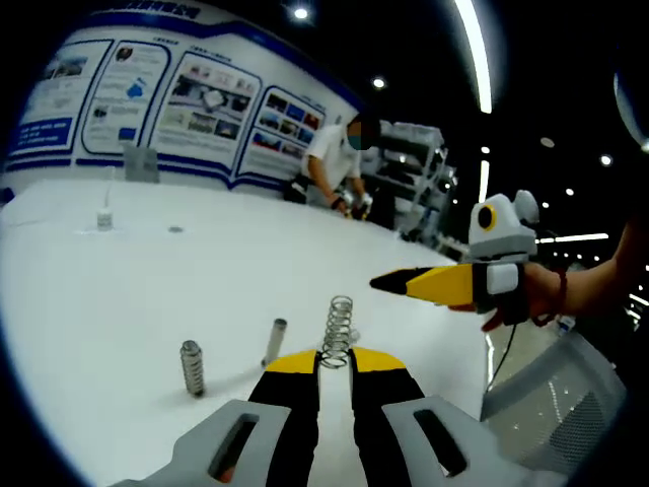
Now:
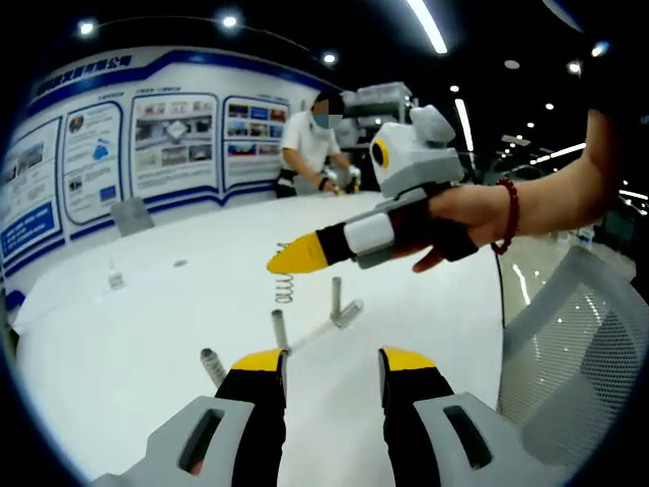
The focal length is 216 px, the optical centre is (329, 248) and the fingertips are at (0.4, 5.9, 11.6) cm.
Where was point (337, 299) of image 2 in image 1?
[333, 324]
